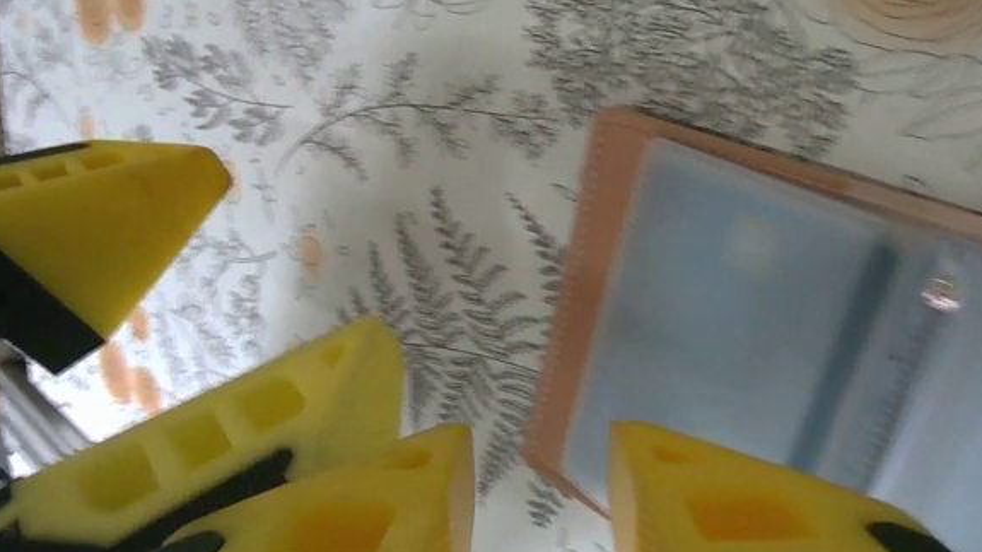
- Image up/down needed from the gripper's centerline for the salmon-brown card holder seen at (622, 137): up
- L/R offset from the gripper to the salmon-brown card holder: right: 21 mm
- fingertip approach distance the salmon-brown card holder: 84 mm
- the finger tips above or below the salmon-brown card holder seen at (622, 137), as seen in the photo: below
